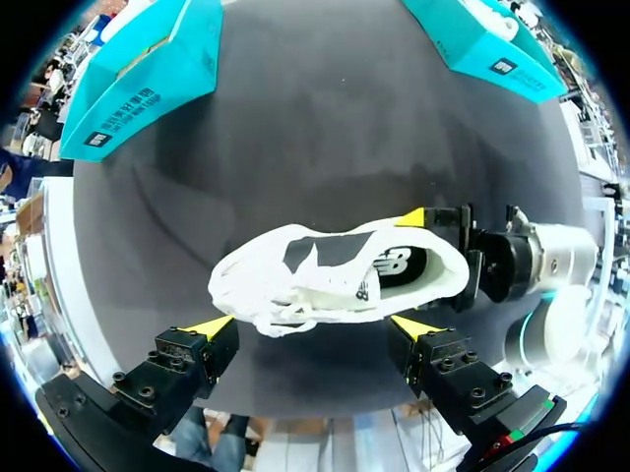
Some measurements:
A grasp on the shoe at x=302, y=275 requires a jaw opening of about 9 cm.
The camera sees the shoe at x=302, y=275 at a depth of 19 cm.
